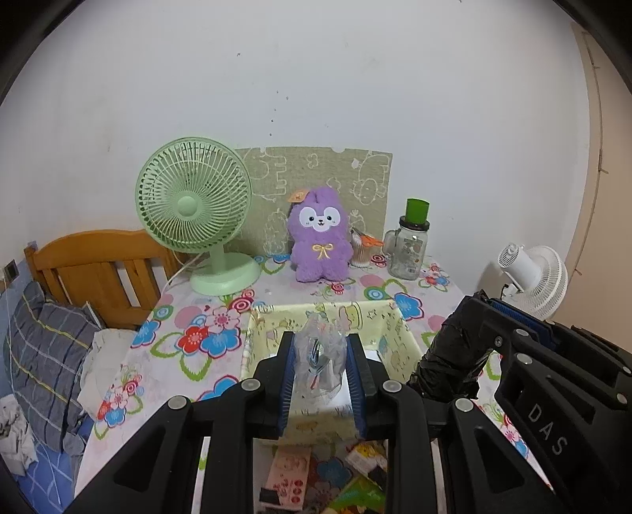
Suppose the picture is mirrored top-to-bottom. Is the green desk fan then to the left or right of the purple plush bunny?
Left.
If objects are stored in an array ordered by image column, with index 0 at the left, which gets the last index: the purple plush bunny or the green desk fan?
The purple plush bunny.
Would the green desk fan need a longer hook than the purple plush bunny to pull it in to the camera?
No.
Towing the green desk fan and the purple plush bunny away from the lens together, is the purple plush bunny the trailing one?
No.
